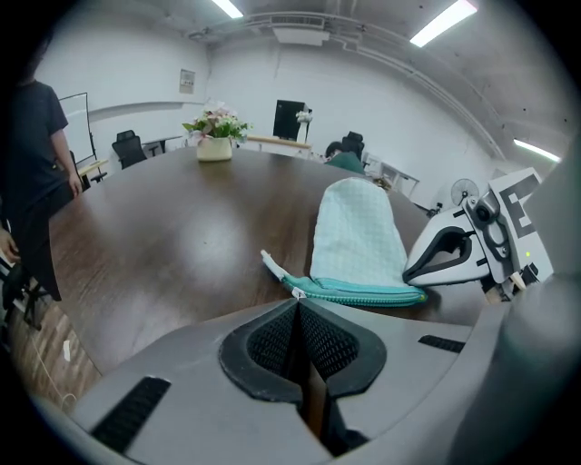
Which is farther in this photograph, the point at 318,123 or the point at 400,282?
the point at 318,123

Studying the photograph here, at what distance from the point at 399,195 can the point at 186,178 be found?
773mm

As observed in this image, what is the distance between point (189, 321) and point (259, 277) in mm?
73

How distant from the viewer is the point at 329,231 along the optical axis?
0.543 ft

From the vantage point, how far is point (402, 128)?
2.14 meters

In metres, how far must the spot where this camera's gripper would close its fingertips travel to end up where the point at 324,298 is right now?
0.03

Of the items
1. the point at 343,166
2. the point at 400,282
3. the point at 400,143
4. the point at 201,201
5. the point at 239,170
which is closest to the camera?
the point at 400,282

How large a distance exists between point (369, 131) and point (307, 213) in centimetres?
344.3

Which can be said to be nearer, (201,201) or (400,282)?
(400,282)

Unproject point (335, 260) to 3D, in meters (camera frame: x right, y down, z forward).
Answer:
(0.044, 0.031, 0.142)

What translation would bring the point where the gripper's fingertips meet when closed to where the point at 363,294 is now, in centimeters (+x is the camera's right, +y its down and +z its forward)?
(5.9, 0.9, 0.9)

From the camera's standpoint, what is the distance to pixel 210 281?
0.11 metres

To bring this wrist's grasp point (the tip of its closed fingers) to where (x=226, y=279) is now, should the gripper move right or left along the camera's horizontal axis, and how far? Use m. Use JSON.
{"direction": "left", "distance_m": 0.073}

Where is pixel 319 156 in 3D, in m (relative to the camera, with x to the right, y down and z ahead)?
(0.539, -1.637, 2.771)

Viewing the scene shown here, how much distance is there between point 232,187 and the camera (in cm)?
27.1

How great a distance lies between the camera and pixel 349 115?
2294mm

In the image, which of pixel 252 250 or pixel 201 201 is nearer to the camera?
pixel 252 250

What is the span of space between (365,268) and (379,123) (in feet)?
11.88

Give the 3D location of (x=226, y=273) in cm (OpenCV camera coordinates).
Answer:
(-6.7, 4.2, 12.4)

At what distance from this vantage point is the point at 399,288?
0.13 metres

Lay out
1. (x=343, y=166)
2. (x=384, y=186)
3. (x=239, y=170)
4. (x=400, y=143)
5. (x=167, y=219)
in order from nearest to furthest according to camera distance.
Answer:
(x=167, y=219) → (x=384, y=186) → (x=239, y=170) → (x=343, y=166) → (x=400, y=143)

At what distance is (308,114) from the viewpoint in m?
1.23

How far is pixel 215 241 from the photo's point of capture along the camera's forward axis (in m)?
0.15

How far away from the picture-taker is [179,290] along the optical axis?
0.10 metres

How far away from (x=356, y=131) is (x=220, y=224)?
346.5 cm

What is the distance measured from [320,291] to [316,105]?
11.518 ft
